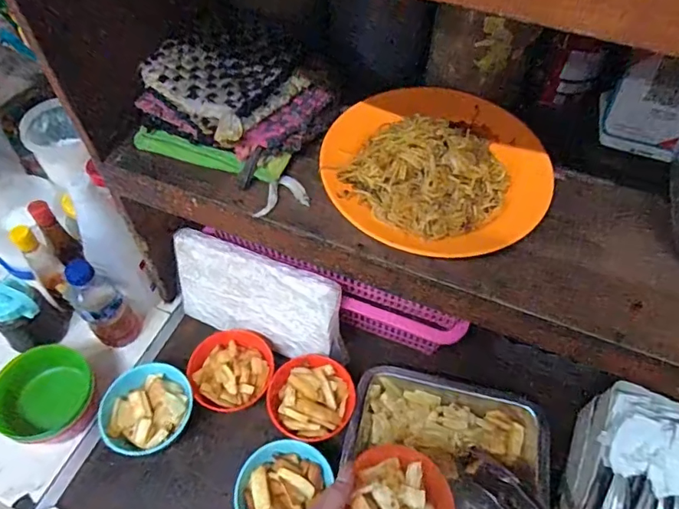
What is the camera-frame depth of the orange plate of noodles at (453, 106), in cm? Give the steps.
Opposite edges: (318, 172), (554, 173)
True size across the view ≈ 22.2 cm
Apparent size = √((554 - 318)² + (173 - 172)²) = 236 px
Focal length ≈ 500 px
Depth = focal length × true size / apparent size = 500 × 22.2 / 236 = 47.0 cm
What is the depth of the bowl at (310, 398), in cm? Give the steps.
Opposite edges: (266, 398), (356, 398)
True size across the view ≈ 11.8 cm
Apparent size = 356 - 266 = 90 px
Depth = focal length × true size / apparent size = 500 × 11.8 / 90 = 65.6 cm
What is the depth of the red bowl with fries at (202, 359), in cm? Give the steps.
Opposite edges: (186, 370), (274, 370)
True size across the view ≈ 12.0 cm
Apparent size = 274 - 186 = 88 px
Depth = focal length × true size / apparent size = 500 × 12.0 / 88 = 68.2 cm
